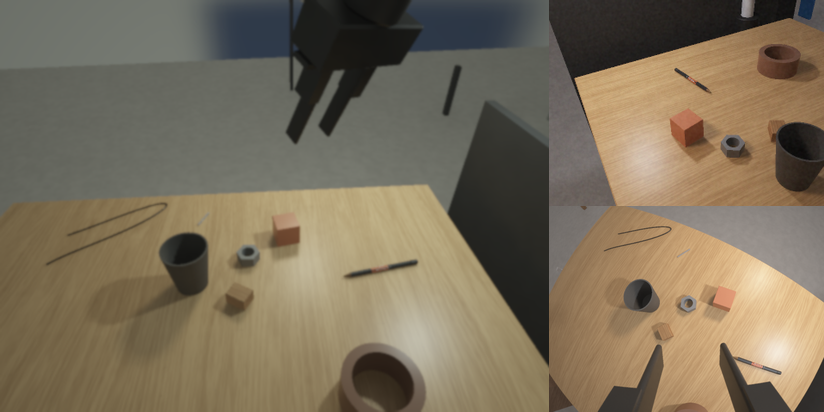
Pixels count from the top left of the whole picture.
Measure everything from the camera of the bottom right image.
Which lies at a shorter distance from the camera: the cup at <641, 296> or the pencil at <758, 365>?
The pencil is nearer.
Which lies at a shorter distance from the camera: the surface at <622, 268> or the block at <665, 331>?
The block at <665, 331> is nearer.
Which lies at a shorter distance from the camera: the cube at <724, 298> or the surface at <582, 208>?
The cube at <724, 298> is nearer.
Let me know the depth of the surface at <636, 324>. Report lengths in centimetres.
The surface at <636, 324> sits about 47 centimetres away.
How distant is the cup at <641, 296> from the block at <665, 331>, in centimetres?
Around 13 centimetres.
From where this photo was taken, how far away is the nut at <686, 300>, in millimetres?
Looks like 444 millimetres.
